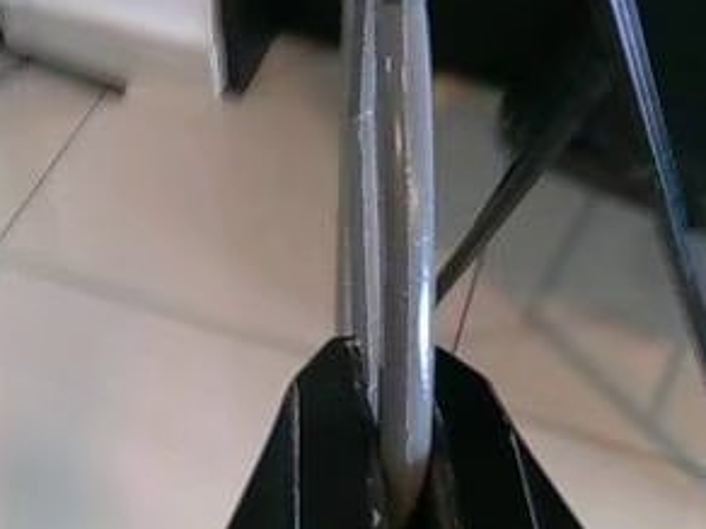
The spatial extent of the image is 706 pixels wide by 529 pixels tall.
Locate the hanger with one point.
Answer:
(392, 126)

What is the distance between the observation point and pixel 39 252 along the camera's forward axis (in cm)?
106.3

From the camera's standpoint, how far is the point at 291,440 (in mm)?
78

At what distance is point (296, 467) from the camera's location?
76mm

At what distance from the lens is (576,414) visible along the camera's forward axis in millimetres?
1022

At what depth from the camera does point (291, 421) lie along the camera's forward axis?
0.08m

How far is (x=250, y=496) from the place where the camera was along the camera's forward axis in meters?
0.08

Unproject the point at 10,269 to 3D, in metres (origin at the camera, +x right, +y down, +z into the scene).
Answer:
(-0.374, 0.005, 1.042)

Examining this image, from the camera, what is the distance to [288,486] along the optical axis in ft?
0.25

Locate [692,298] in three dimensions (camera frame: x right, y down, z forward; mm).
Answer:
(277, 27, 814)

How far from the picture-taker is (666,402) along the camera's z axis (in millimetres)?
1055

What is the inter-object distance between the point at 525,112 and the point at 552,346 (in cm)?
33.6

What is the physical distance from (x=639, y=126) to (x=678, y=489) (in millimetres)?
438
